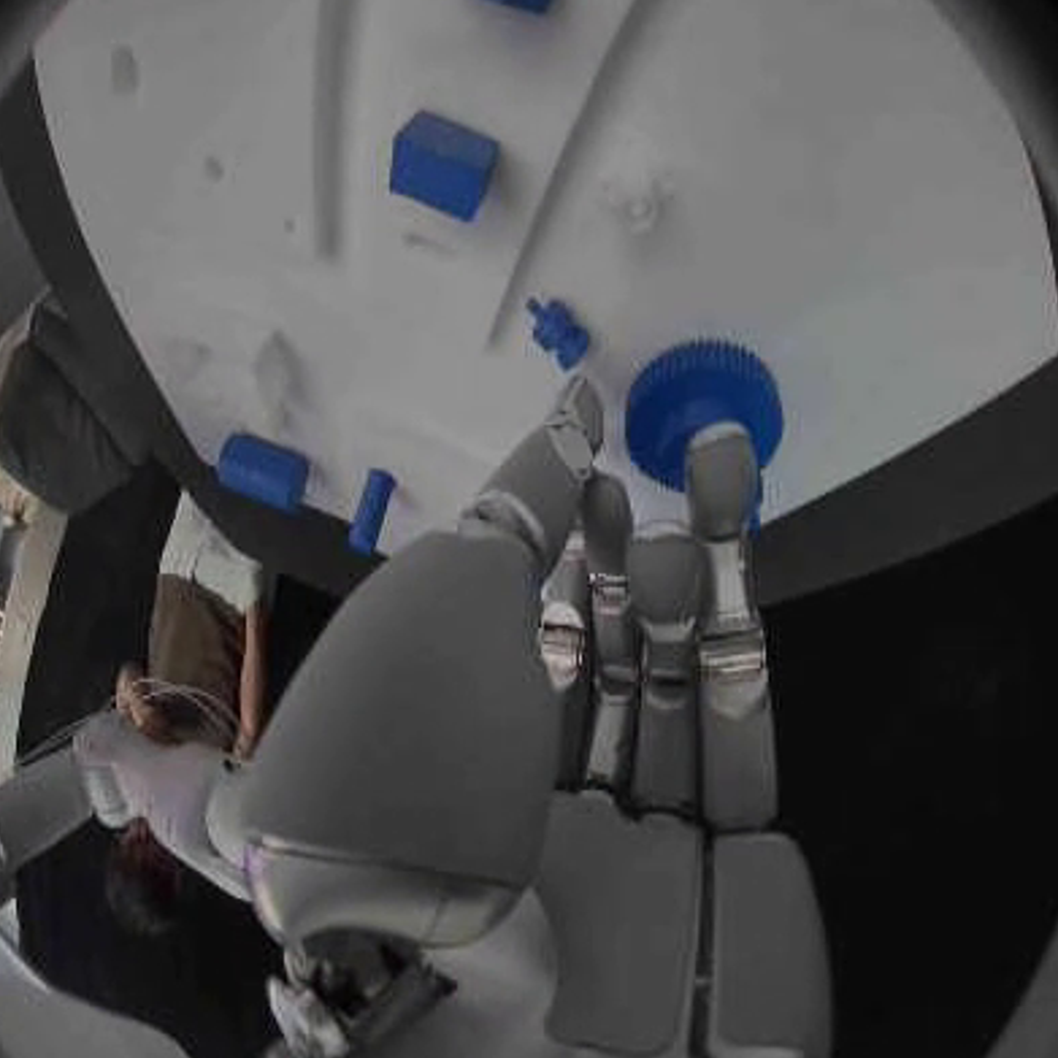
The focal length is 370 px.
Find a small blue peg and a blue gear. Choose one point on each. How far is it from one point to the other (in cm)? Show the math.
Small blue peg: pixel (556, 331), depth ≈ 10.5 cm
Blue gear: pixel (704, 409), depth ≈ 10.7 cm
Gap across the image ≈ 5.3 cm
Depth gap = 10.7 − 10.5 = 0.2 cm
Total distance = √(gap across the image² + depth gap²) = √(5.3² + 0.2²) = 5.3 cm
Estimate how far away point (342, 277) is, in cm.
11.1
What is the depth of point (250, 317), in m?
0.128
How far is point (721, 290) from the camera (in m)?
0.087
